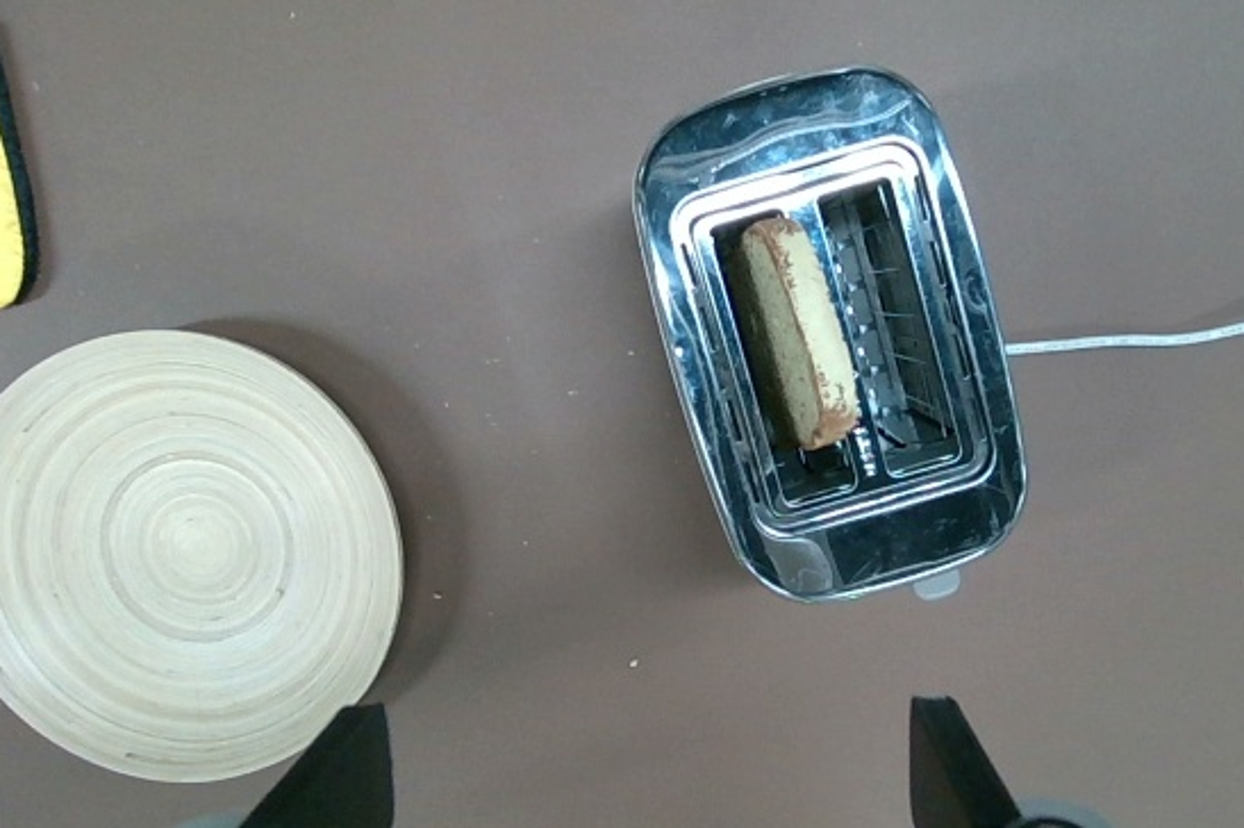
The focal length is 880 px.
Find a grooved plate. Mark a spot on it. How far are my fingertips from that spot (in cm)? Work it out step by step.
Where the fingertips would meet: pixel (652, 715), depth ~ 16.4 cm
Grooved plate: pixel (192, 544), depth ~ 59.4 cm
Forward = object depth - fingertip depth = 59.4 - 16.4 = 43.0 cm
Right of the fingertips ~ -34.2 cm
Down from the fingertips ~ 4.2 cm
Total distance = sqrt(forward**2 + right**2 + down**2) = sqrt(43.0**2 + (-34.2)**2 + 4.2**2) = 55.1 cm
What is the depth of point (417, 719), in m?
0.628
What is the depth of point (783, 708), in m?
0.627
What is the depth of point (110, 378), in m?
0.567
